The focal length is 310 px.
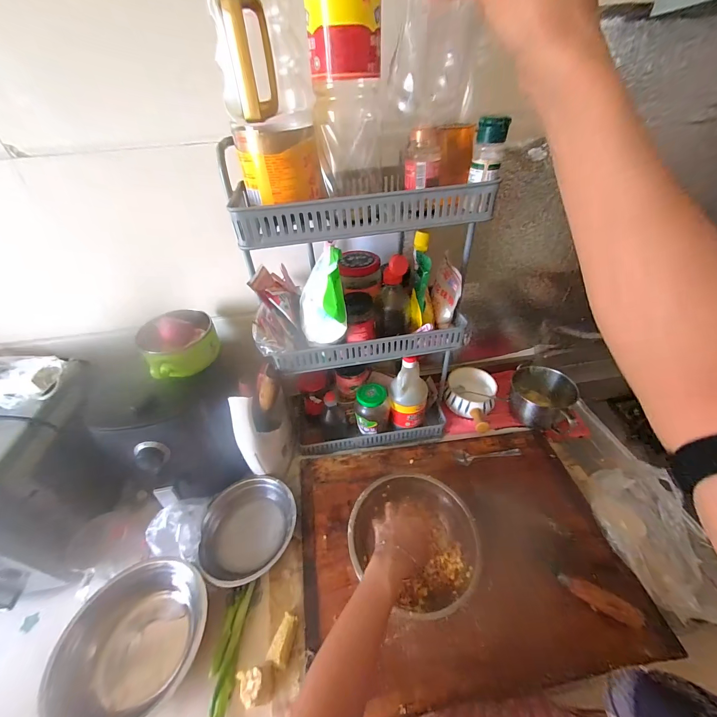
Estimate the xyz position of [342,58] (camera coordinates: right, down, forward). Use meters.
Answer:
(-0.016, -0.303, 0.315)

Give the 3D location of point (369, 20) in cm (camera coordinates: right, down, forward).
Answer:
(1.1, -32.0, 29.5)

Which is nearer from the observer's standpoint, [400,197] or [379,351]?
[400,197]

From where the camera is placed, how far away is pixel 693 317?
0.604ft

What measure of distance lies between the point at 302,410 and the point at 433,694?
0.519 meters

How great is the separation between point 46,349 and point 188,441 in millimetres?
351

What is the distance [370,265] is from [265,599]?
596mm

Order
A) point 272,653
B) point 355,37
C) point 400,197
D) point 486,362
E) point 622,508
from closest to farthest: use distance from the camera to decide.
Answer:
point 355,37 < point 400,197 < point 272,653 < point 622,508 < point 486,362

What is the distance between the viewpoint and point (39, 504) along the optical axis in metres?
0.512

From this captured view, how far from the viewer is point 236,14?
0.950 ft

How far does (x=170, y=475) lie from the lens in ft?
1.844

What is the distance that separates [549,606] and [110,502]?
2.638ft

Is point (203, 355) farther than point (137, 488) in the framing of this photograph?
No

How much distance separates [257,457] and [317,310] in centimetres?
31.2

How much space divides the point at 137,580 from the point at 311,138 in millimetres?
739

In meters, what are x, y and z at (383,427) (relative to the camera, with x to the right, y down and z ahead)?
(0.059, 0.163, 0.738)

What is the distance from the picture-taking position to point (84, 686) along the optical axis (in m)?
0.435

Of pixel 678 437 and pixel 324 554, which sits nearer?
pixel 678 437

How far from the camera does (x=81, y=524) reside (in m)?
0.564

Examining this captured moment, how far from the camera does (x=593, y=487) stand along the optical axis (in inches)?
23.79

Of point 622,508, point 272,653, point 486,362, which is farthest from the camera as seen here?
point 486,362

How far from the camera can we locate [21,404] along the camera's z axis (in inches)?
20.43

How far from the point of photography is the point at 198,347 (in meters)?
0.548
